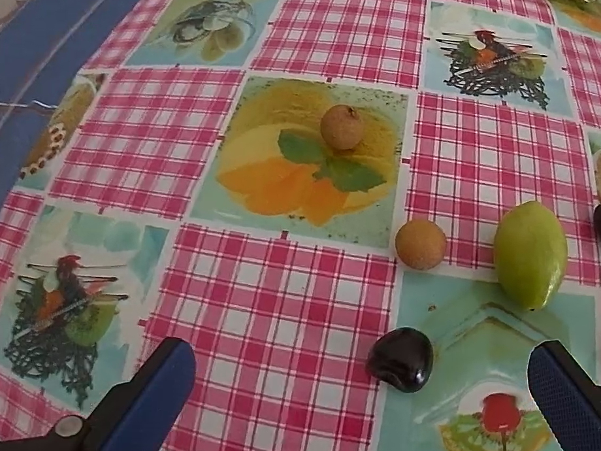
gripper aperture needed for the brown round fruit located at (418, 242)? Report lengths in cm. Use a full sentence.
Measured across, the brown round fruit located at (418, 242) comes to 2.5cm.

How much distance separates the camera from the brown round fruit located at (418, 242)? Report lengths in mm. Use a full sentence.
Seen from the camera, the brown round fruit located at (418, 242) lies at a depth of 187mm.

